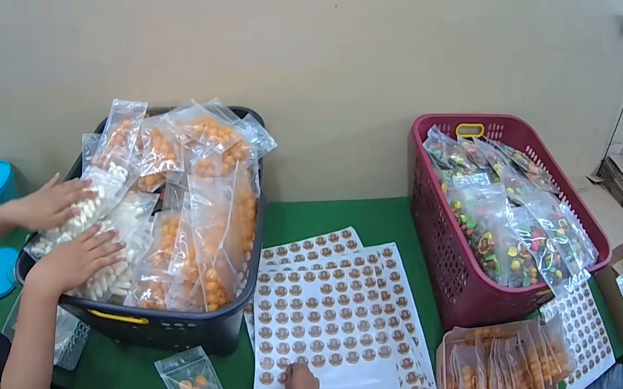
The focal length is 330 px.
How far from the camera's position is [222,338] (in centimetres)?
59.2

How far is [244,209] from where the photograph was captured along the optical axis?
22.98 inches

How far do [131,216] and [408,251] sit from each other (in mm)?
742

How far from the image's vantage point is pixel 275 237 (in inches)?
37.94

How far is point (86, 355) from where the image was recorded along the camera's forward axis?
587 mm

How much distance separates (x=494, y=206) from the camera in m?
0.609

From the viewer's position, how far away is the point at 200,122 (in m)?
0.669

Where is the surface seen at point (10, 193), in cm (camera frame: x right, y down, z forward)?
(-97.4, 3.2, 74.8)

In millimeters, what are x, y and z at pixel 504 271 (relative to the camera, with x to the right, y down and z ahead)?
(360, 150, 523)

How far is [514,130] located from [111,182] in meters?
1.109

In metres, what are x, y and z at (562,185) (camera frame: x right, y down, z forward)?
(0.694, 0.003, 0.711)

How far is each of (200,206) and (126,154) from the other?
0.830 ft

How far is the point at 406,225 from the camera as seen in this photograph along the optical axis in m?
1.018

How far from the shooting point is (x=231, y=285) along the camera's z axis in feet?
1.588

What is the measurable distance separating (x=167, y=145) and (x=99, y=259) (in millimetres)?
314

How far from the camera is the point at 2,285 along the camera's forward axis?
61.7 cm
